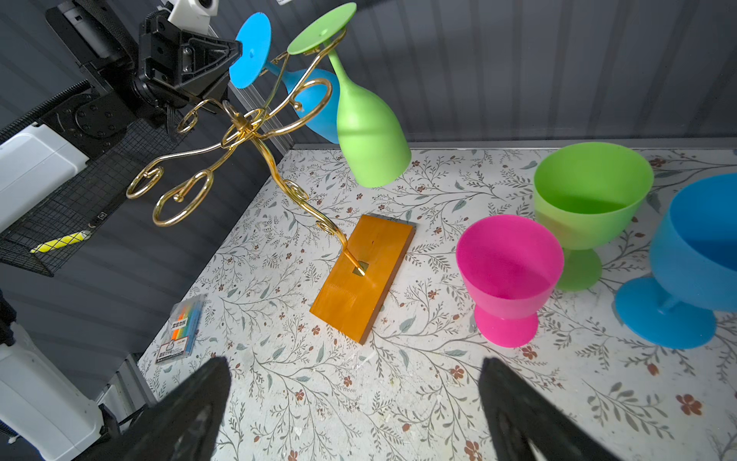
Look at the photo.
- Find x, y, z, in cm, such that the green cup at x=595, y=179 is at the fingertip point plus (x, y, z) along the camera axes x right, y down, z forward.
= (25.5, -9.5, 17.7)
